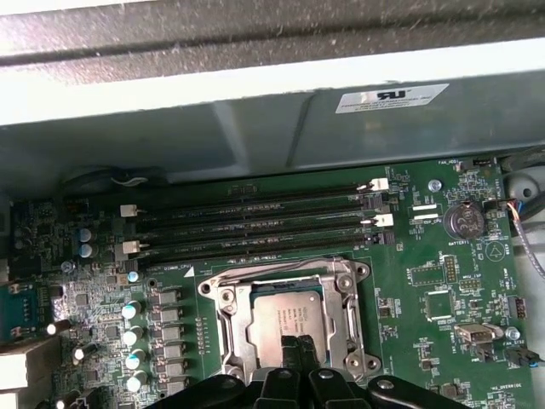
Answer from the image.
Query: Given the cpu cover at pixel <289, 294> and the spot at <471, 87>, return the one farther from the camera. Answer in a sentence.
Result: Of the cpu cover at pixel <289, 294> and the spot at <471, 87>, the one sitting further away is the cpu cover at pixel <289, 294>.
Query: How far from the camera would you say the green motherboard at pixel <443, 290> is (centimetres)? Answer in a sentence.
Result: Measured from the camera, the green motherboard at pixel <443, 290> is 20.4 cm away.
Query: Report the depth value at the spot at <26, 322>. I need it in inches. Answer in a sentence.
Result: Along the camera's viewing axis, the spot at <26, 322> is 7.7 in out.
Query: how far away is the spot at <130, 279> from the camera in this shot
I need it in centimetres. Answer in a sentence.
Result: Relative to the camera, the spot at <130, 279> sits at a depth of 19.5 cm.
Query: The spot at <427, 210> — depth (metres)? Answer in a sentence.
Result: The spot at <427, 210> has a depth from the camera of 0.208 m.
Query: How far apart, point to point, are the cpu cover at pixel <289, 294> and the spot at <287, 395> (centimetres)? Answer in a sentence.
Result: The spot at <287, 395> lies at a distance from the cpu cover at pixel <289, 294> of about 10.0 cm.
